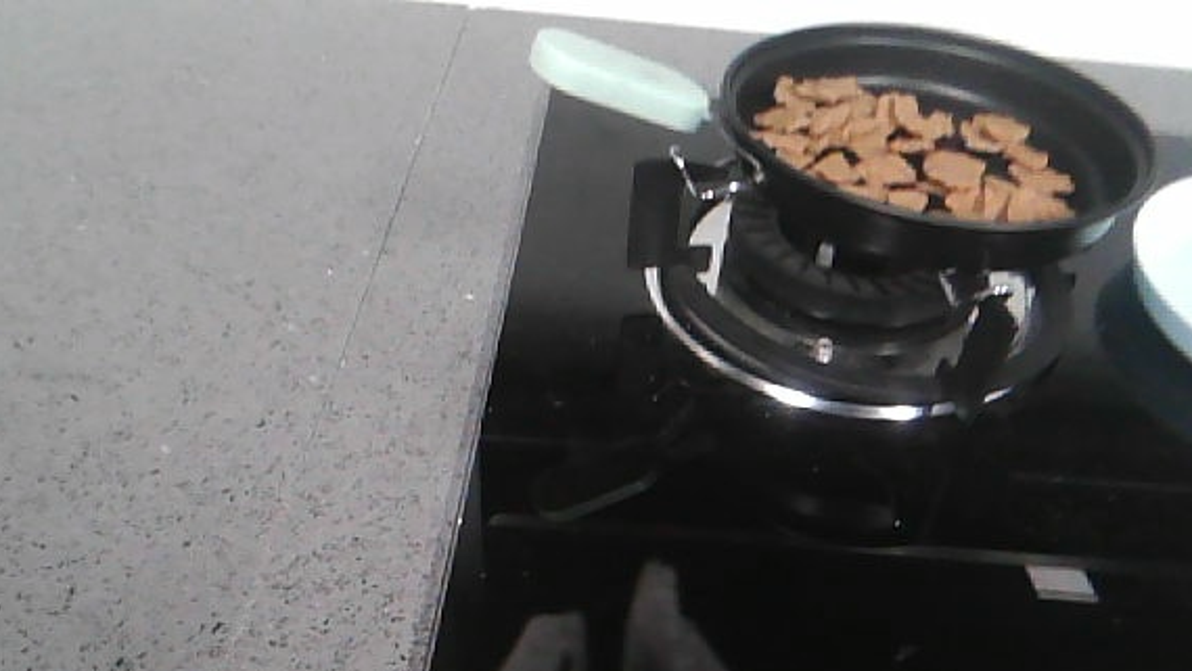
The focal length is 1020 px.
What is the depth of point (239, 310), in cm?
42.9
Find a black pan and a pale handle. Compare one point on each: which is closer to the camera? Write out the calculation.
Black pan: pixel (935, 126), depth ≈ 42.7 cm
Pale handle: pixel (617, 74), depth ≈ 34.5 cm
Comparison: 34.5 < 42.7
Closer: pale handle
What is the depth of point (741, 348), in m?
0.41
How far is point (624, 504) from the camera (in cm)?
36.0
